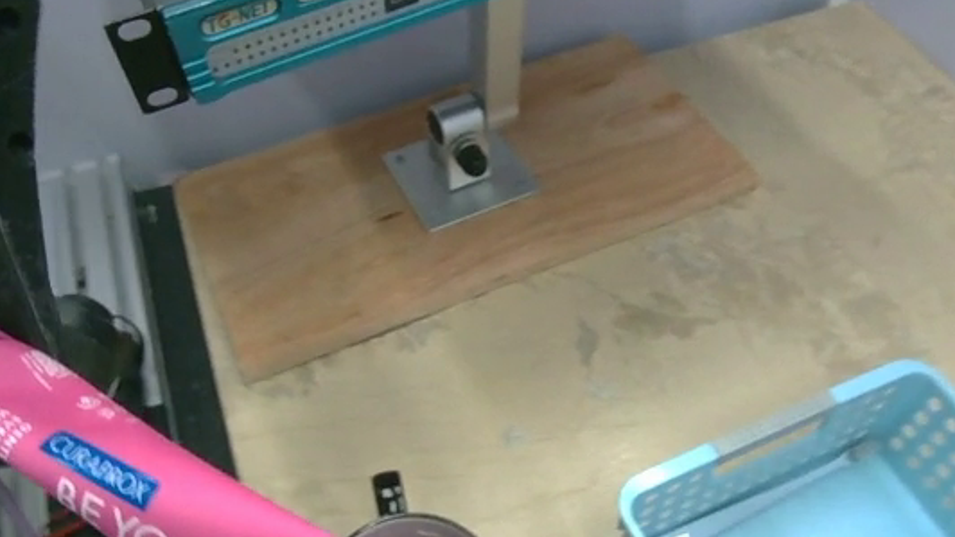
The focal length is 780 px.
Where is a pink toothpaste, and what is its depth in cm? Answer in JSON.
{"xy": [192, 523], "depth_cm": 18.5}
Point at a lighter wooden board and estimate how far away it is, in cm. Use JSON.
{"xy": [318, 259], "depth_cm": 60.8}
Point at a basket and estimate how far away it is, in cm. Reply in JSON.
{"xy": [864, 527], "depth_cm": 48.3}
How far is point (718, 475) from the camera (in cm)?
44.3
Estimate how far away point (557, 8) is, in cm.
71.0
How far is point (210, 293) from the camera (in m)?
0.599
